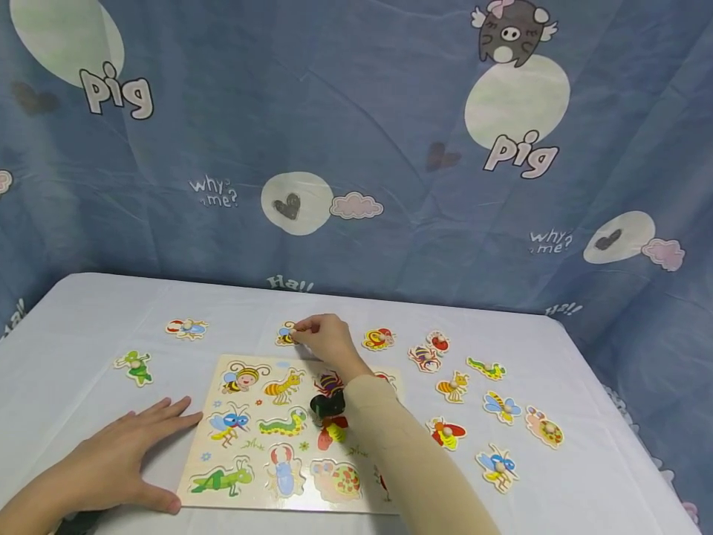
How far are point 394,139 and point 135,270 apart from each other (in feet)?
1.892

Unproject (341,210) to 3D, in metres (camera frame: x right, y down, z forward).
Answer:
(-0.028, -0.112, 0.635)

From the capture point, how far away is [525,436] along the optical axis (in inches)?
21.96

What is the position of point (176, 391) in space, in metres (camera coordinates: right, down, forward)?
(-0.261, 0.199, 0.507)

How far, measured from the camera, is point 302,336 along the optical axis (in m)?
0.622

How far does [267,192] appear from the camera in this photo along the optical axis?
0.589m

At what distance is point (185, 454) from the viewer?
444mm

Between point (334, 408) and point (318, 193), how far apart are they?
37.4 cm

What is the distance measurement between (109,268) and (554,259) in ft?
2.860

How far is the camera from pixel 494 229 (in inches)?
26.32

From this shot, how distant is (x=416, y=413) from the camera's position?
21.96 inches

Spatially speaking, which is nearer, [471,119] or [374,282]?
[471,119]

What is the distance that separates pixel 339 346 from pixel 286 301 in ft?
0.718

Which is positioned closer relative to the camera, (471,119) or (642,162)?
(471,119)

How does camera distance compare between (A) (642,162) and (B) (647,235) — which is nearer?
(A) (642,162)

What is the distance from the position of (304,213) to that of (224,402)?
0.353 m

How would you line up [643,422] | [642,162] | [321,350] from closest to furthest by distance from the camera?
[321,350] → [642,162] → [643,422]

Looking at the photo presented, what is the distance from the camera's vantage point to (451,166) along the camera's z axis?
59.3cm

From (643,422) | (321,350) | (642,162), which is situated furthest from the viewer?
(643,422)

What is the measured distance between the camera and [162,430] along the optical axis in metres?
0.421

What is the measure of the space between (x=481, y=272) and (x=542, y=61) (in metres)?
0.394

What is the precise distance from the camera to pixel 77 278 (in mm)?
658

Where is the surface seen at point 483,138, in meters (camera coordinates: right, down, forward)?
(0.193, -0.219, 0.562)
